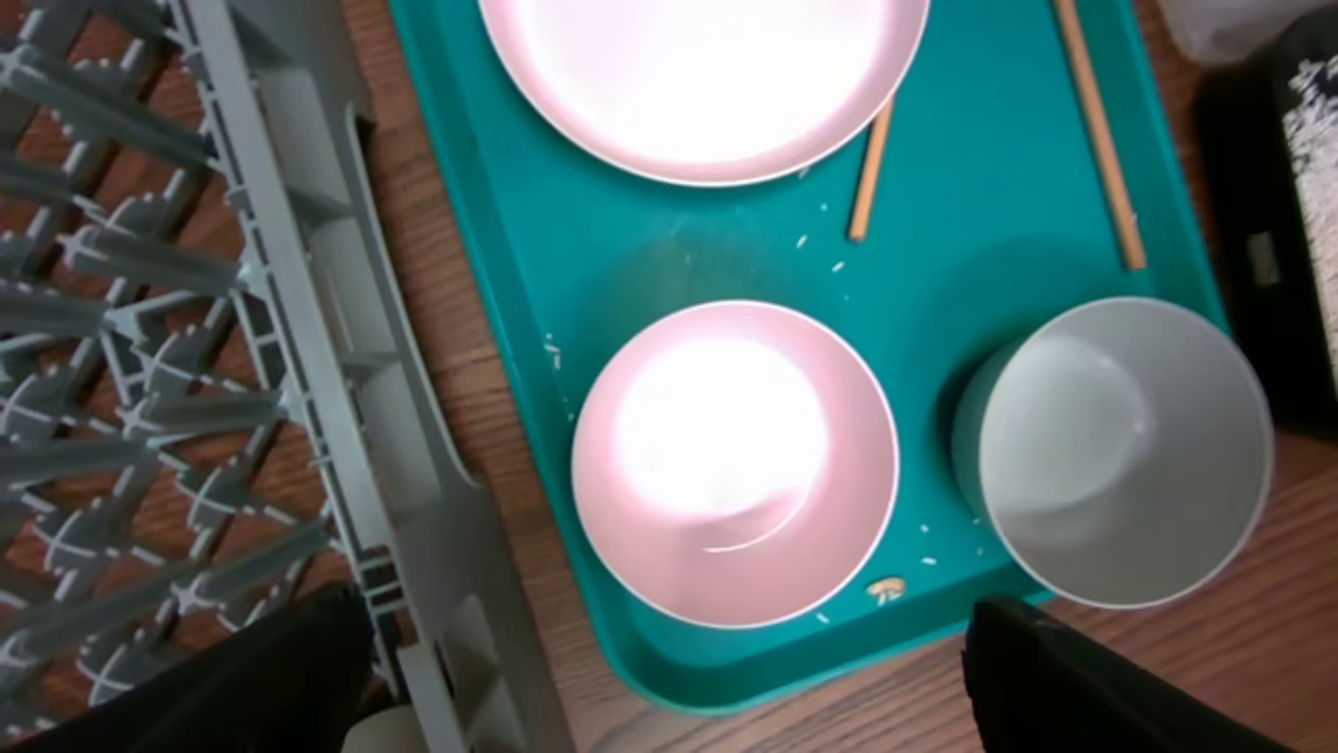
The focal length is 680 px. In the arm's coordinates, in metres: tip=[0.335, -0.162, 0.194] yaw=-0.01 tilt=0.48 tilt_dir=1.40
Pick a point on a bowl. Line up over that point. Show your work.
Bowl: at (736, 446)
Spot straight below the gripper: (630, 468)
Gap right in the picture: about 0.045 m
Gap up in the picture: about 0.008 m
Picture right, in the arm's axes = (cos(yaw), sin(yaw)) = (cos(-0.01), sin(-0.01)) = (1.000, -0.010)
Picture up, in the arm's axes = (-sin(yaw), cos(yaw)) = (0.010, 1.000)
Move = gap right * picture right + gap up * picture up = 0.045 * (1.000, -0.010) + 0.008 * (0.010, 1.000) = (0.045, 0.008) m
Target = tip + move = (0.335, -0.162) + (0.045, 0.008) = (0.380, -0.154) m
Length of the move = sqrt(0.045^2 + 0.008^2) = 0.046 m
Lined up before moving (within 0.02 m)? 0.046 >= 0.02, so no
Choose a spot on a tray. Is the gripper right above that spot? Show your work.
Tray: at (601, 247)
Spot straight below the gripper: (630, 468)
Gap right in the picture: about -0.013 m
Gap up in the picture: about 0.092 m
Picture right, in the arm's axes = (cos(yaw), sin(yaw)) = (cos(-0.01), sin(-0.01)) = (1.000, -0.010)
Picture up, in the arm's axes = (-sin(yaw), cos(yaw)) = (0.010, 1.000)
Move = gap right * picture right + gap up * picture up = -0.013 * (1.000, -0.010) + 0.092 * (0.010, 1.000) = (-0.012, 0.092) m
Target = tip + move = (0.335, -0.162) + (-0.012, 0.092) = (0.323, -0.070) m
Length of the move = sqrt((-0.012)^2 + 0.092^2) = 0.093 m
Lined up (within 0.02 m)? 0.093 >= 0.02, so no
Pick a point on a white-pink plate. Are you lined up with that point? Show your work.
White-pink plate: at (707, 93)
Spot straight below the gripper: (630, 468)
Gap right in the picture: about 0.031 m
Gap up in the picture: about 0.158 m
Picture right, in the arm's axes = (cos(yaw), sin(yaw)) = (cos(-0.01), sin(-0.01)) = (1.000, -0.010)
Picture up, in the arm's axes = (-sin(yaw), cos(yaw)) = (0.010, 1.000)
Move = gap right * picture right + gap up * picture up = 0.031 * (1.000, -0.010) + 0.158 * (0.010, 1.000) = (0.033, 0.158) m
Target = tip + move = (0.335, -0.162) + (0.033, 0.158) = (0.368, -0.004) m
Length of the move = sqrt(0.033^2 + 0.158^2) = 0.161 m
Lined up (within 0.02 m)? 0.161 >= 0.02, so no
